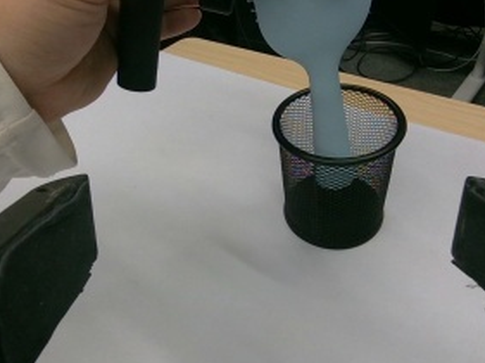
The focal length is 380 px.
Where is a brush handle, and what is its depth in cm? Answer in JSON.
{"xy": [327, 94], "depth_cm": 25.1}
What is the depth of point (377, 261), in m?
0.284
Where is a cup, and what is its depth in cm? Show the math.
Location: (339, 171)
Opposite edges: (282, 166), (392, 166)
Size in pixels = 392 - 282 = 110 px
True size ≈ 7.4 cm
Distance from the camera = focal length · true size / size in pixels = 380 · 7.4 / 110 = 25.6 cm
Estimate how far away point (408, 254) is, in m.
0.284
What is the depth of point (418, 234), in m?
0.297
